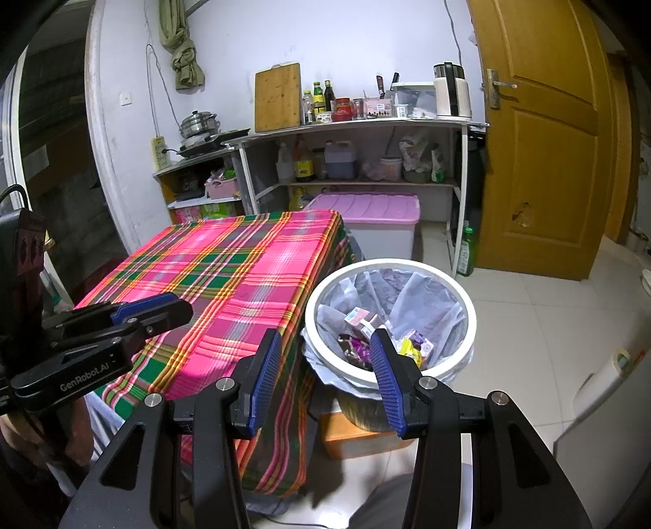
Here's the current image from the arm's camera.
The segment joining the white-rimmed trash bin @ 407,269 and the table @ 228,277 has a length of 31 centimetres.
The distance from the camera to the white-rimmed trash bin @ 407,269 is 42 centimetres.
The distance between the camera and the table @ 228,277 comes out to 41 centimetres.
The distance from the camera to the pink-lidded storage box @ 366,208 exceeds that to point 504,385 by 48 centimetres.
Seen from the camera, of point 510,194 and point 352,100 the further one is point 352,100.
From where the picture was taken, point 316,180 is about 136 centimetres away.
